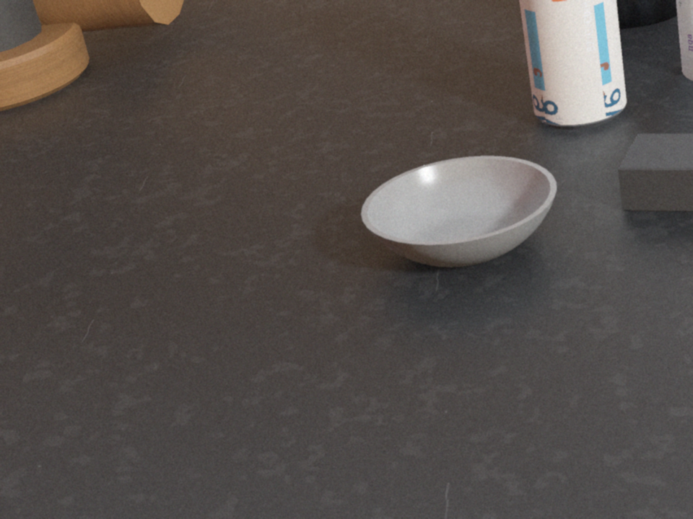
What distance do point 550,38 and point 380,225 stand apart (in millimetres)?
163

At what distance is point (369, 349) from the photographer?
0.662 meters

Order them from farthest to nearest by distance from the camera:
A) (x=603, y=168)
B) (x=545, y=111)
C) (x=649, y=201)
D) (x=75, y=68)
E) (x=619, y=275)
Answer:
(x=75, y=68)
(x=545, y=111)
(x=603, y=168)
(x=649, y=201)
(x=619, y=275)

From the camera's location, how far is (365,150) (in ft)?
2.843

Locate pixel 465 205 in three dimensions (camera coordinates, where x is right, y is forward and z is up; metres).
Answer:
(0.062, 0.760, 0.028)

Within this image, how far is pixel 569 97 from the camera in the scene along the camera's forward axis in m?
0.825

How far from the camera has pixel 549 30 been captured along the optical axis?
809mm

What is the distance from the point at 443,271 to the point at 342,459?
0.506ft

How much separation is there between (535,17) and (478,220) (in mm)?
136

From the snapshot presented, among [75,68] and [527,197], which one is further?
[75,68]

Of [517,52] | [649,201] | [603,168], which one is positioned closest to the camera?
[649,201]

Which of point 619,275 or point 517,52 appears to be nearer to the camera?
point 619,275

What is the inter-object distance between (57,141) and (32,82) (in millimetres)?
94

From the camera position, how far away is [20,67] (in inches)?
41.01

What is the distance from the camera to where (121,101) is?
102.2 cm

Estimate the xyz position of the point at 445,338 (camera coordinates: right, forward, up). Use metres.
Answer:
(0.044, 0.658, -0.035)

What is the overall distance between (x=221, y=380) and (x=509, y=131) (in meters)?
0.276

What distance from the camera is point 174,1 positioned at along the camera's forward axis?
43.83 inches

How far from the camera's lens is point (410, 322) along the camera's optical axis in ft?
2.220

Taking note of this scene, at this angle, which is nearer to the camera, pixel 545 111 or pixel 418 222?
pixel 418 222

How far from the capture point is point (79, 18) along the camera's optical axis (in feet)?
3.569

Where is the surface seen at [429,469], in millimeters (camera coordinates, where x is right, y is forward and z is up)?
(33, 572, -82)

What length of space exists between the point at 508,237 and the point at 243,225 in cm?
17.6
